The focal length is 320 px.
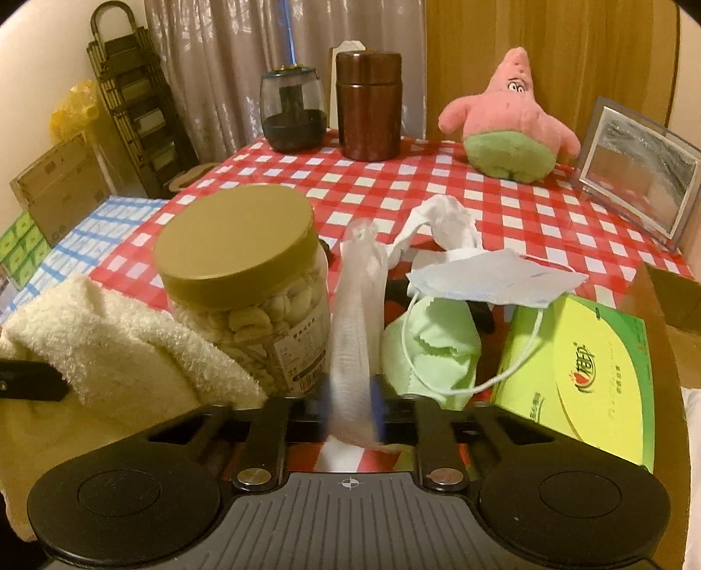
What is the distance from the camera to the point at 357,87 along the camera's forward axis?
1.433 feet

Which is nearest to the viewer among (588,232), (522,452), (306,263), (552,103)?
(522,452)

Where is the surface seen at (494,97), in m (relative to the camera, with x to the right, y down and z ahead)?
(0.219, -0.313, 0.390)

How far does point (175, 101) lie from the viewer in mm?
1636

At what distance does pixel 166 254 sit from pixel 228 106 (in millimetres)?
1880

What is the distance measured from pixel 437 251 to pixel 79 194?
5.390 feet

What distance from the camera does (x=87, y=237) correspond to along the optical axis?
1008 mm

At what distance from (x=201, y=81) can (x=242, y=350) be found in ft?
6.687

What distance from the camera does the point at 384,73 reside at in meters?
0.416

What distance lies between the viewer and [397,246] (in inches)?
11.38

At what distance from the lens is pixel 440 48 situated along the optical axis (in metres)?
0.446

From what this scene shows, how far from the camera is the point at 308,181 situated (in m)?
0.474

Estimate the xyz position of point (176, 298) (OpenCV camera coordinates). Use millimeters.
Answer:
(-88, -3, 150)

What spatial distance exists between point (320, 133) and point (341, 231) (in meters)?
0.297

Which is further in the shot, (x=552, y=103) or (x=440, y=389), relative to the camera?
(x=552, y=103)

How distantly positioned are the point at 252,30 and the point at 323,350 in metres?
1.734

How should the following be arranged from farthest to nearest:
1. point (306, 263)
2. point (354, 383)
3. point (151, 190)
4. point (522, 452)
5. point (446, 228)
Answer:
1. point (151, 190)
2. point (446, 228)
3. point (306, 263)
4. point (354, 383)
5. point (522, 452)

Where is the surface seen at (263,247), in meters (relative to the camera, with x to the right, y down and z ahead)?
(-0.040, -0.026, 0.145)

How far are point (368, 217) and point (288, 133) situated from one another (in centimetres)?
27.9

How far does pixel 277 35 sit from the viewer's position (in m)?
1.139

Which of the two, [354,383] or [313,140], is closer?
[354,383]

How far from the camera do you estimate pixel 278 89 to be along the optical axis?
0.486 metres
